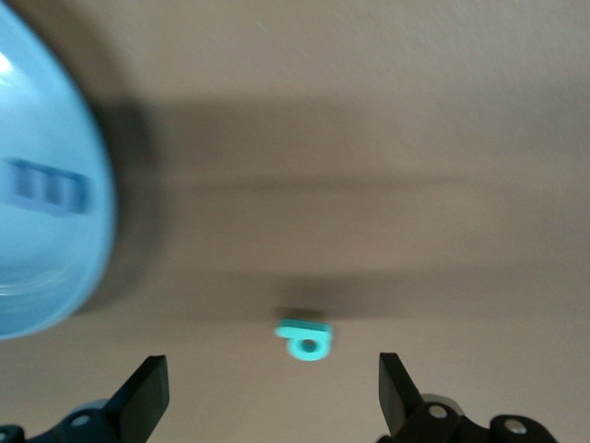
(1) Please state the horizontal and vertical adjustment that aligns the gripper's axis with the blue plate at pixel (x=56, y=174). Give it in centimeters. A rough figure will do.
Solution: 11cm left / 9cm up
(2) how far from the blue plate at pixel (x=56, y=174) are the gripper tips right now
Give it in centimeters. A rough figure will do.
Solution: 14cm
